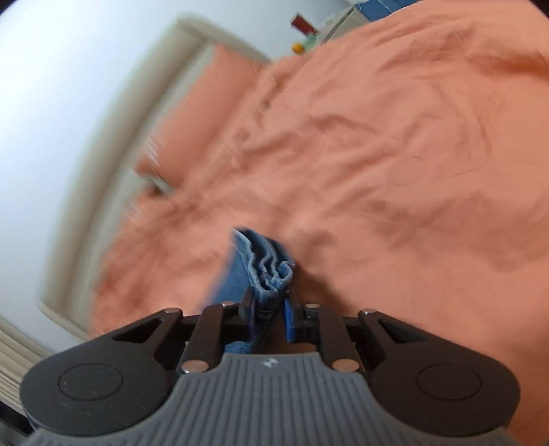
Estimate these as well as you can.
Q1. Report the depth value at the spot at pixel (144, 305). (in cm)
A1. 67.9 centimetres

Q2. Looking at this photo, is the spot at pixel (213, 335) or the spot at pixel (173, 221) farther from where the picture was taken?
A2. The spot at pixel (173, 221)

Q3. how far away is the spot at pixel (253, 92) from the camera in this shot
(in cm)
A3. 72.7 centimetres

